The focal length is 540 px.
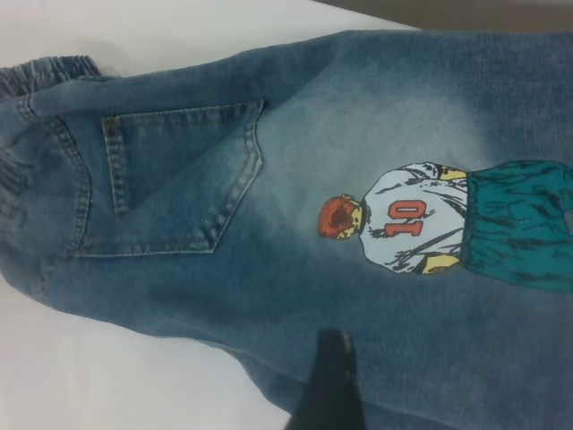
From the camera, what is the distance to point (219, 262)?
1.043ft

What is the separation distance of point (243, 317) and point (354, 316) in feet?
0.214

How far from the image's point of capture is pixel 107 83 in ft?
1.142

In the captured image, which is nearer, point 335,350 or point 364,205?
point 335,350

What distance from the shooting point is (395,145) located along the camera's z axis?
0.949 feet

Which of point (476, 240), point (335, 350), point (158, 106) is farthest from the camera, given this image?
point (158, 106)

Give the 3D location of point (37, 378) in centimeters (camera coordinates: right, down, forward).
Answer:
(-18.7, 12.2, 42.1)

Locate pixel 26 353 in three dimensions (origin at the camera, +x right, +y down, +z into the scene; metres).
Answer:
(-0.200, 0.105, 0.430)

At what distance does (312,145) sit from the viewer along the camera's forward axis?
304 mm

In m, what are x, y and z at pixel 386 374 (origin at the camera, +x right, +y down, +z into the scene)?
(0.053, 0.079, 0.278)

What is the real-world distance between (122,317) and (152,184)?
9.0cm

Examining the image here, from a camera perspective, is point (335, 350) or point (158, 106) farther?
point (158, 106)

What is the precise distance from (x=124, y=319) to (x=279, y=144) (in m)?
0.156

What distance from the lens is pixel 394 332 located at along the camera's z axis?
0.897 feet

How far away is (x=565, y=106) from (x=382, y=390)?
16.7 cm

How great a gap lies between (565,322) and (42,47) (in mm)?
466

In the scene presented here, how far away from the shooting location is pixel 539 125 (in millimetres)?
265

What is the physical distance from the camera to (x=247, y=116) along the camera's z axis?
0.343 metres

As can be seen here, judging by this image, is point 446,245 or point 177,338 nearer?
point 446,245

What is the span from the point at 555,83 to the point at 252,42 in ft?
0.708

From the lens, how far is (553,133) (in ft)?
0.860

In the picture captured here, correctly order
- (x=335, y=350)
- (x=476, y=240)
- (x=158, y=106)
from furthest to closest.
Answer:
1. (x=158, y=106)
2. (x=476, y=240)
3. (x=335, y=350)

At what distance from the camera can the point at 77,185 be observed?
1.277ft
